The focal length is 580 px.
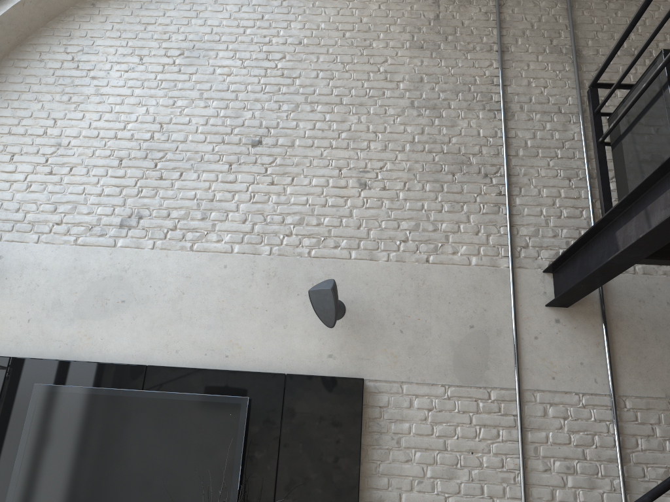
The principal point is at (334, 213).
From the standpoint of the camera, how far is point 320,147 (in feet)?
14.0

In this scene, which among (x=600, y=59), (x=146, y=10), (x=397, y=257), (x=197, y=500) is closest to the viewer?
(x=197, y=500)

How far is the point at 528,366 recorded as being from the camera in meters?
3.64

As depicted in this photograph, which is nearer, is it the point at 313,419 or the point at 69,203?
the point at 313,419

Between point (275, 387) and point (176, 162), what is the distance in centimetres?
180

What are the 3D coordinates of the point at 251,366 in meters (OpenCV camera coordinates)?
(-0.53, 0.97, 3.69)

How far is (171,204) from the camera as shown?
4124mm

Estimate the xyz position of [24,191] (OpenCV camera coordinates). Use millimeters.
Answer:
(-2251, -161, 4198)

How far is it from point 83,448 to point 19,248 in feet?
4.88

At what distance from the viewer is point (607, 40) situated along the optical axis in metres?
4.57

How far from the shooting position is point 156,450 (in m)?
3.37

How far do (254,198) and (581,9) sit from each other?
3.05m

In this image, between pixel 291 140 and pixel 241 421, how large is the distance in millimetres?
1988

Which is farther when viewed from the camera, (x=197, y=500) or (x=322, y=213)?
(x=322, y=213)

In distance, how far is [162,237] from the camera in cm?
403

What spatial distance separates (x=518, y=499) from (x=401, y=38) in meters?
3.35

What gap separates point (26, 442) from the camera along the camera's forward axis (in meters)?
3.40

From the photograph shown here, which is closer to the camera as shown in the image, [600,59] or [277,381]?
[277,381]

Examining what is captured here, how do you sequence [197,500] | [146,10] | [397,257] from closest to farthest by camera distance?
[197,500] → [397,257] → [146,10]

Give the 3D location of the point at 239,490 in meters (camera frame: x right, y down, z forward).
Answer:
(-0.55, 1.60, 3.34)

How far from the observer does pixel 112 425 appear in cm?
343

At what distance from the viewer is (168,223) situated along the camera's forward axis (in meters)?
4.07

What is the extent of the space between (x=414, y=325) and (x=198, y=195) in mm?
1765
